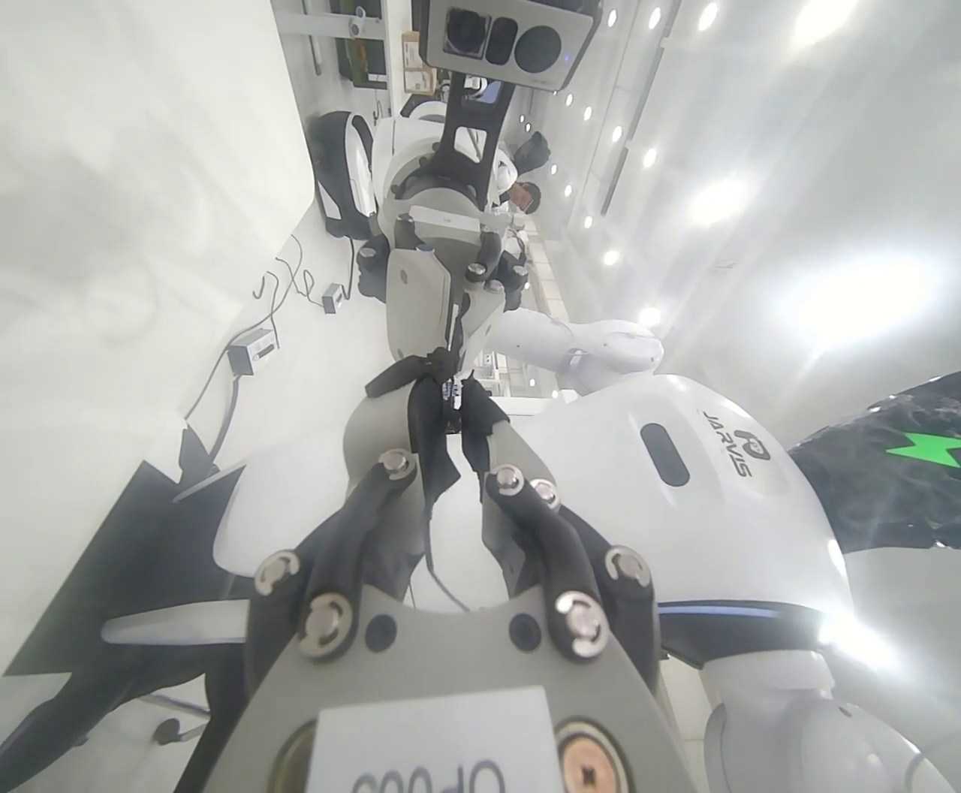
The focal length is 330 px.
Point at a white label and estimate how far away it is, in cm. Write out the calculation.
Location: (492, 742)
Edges: (315, 740), (554, 740)
Size in pixels = 554 − 315 = 239 px
True size ≈ 3.3 cm
Distance from the camera = focal length × true size / size in pixels = 330 × 3.3 / 239 = 4.6 cm
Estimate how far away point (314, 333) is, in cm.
221.8
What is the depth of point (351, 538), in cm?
7.3
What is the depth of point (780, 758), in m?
0.239
